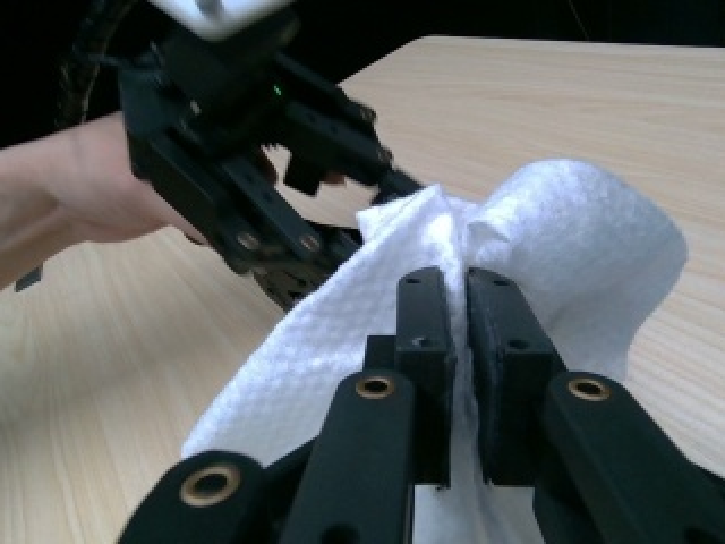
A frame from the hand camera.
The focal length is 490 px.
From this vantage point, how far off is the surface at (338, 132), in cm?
21.2
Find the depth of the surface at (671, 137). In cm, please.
29.6
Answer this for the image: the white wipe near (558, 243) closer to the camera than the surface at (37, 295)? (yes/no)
Yes
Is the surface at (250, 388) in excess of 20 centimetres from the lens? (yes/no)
No
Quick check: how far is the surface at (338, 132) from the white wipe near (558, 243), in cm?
12.6
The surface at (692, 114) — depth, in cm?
30.6
